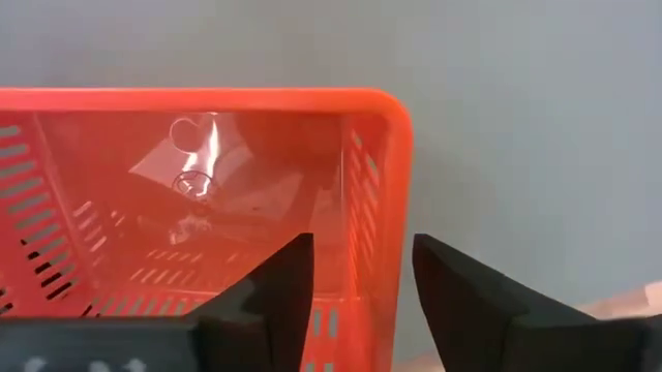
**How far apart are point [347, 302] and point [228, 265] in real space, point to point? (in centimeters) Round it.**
~6 centimetres

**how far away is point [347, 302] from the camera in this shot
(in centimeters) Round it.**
~17 centimetres

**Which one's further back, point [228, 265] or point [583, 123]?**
point [228, 265]

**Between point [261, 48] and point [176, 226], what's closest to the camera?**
point [261, 48]

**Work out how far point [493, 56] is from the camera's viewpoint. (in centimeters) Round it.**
~13 centimetres

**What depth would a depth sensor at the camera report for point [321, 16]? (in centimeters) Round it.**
~12 centimetres

